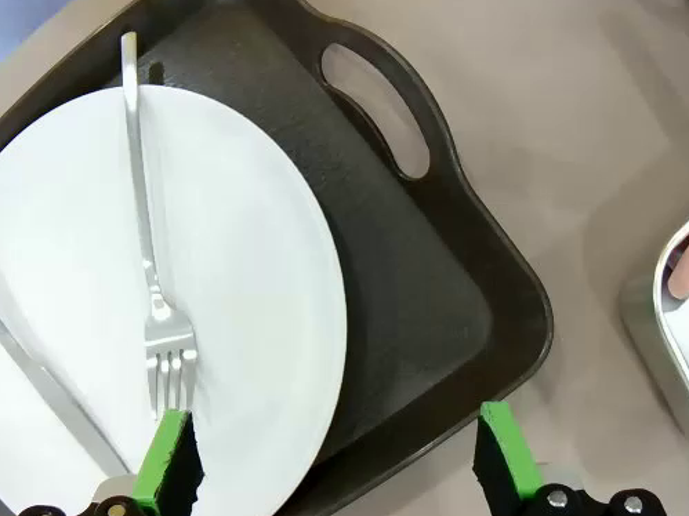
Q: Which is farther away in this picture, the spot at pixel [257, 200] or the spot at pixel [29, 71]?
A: That would be the spot at pixel [29, 71].
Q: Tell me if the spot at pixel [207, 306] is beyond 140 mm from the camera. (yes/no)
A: yes
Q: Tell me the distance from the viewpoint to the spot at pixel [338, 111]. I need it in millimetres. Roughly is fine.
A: The spot at pixel [338, 111] sits about 255 mm away.
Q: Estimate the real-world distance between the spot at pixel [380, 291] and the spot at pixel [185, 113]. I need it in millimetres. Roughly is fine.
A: Around 131 mm.
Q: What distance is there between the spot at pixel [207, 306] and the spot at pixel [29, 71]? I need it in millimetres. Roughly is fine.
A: Close to 222 mm.
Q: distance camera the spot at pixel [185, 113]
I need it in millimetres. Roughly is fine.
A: About 237 mm.
